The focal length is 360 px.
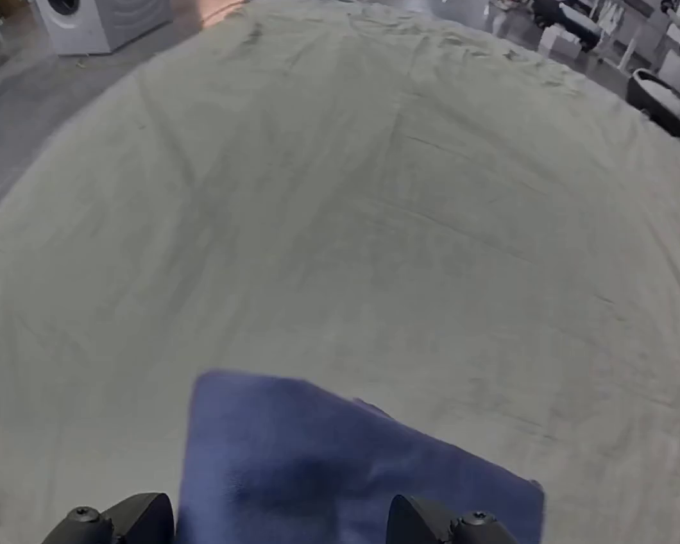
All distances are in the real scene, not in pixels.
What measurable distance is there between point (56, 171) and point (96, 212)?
5.05 inches

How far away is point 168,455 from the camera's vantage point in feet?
0.643

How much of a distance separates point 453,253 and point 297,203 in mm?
153

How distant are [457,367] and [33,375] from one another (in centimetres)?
33.9

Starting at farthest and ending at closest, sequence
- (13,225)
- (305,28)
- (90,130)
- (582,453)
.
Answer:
(305,28) → (90,130) → (13,225) → (582,453)

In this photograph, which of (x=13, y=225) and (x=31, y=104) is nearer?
(x=13, y=225)

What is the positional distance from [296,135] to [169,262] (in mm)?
220

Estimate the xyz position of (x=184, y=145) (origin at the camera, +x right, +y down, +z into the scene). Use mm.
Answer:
(-175, -155, 391)

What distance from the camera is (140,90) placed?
0.478 metres

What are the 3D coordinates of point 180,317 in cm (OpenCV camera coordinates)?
(-12.0, 3.3, 25.6)

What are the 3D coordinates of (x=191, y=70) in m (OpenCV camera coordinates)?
(-0.224, -0.342, 0.515)

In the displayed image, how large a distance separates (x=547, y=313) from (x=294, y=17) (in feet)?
2.483

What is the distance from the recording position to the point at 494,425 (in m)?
0.247

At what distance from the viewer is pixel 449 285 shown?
1.028ft

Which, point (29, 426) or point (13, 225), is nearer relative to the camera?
point (29, 426)

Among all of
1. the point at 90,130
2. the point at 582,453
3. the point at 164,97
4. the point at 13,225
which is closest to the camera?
the point at 582,453

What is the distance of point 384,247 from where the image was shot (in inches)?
12.90

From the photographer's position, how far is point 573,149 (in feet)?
1.614

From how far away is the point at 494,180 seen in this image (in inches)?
16.02

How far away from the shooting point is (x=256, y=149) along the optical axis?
0.392 metres

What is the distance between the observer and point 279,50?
564mm

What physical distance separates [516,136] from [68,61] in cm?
243.0
